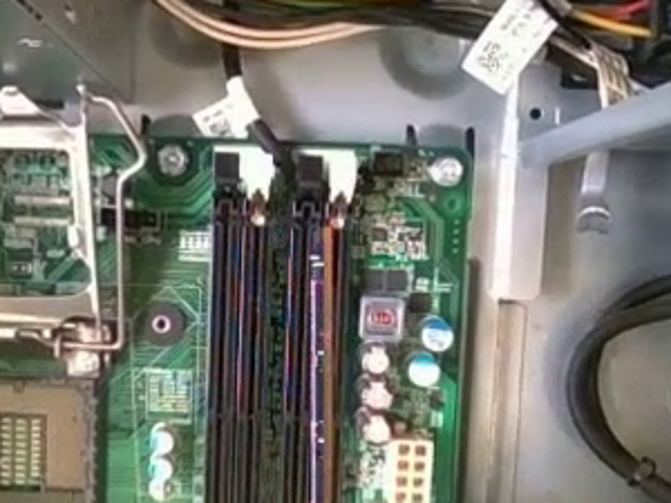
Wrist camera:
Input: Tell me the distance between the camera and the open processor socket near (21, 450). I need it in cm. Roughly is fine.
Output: Roughly 23 cm.
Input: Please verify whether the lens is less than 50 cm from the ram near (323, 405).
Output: Yes.
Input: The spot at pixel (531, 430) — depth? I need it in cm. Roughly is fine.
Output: It's 26 cm away.
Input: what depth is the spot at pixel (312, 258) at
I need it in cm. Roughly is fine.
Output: Around 23 cm.
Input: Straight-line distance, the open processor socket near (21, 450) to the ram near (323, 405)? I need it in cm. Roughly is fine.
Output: approx 8 cm
